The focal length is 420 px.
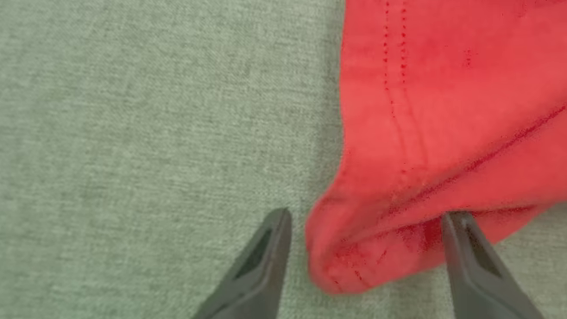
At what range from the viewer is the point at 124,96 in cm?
13.8

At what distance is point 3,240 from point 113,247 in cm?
2.6

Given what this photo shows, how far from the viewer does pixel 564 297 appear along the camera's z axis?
0.355 feet

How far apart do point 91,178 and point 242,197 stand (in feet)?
0.13

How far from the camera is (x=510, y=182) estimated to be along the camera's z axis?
113 mm

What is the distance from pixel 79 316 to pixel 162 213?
3.2cm

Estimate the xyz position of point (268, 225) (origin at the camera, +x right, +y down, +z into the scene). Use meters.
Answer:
(-0.003, 0.016, 0.101)

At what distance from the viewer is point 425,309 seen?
107mm

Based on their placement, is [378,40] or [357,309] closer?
[357,309]

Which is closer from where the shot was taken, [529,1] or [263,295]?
[263,295]

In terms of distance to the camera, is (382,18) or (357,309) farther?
(382,18)

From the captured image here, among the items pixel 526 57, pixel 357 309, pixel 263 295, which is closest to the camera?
pixel 263 295

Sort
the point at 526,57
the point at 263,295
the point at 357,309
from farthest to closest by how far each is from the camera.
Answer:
the point at 526,57
the point at 357,309
the point at 263,295

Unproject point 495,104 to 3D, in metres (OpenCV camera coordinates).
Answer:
(0.063, -0.017, 0.118)

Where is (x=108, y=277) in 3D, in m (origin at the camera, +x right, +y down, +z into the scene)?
(-0.043, 0.030, 0.110)

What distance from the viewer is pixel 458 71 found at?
0.13 metres

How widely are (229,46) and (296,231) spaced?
0.236 feet

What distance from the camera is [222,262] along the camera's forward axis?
11.2 centimetres

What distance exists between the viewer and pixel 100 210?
0.12 meters

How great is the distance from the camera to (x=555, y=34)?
0.437 ft

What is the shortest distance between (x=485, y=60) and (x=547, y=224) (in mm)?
58

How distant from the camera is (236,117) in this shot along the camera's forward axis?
0.446 feet

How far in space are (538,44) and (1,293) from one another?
0.563 feet
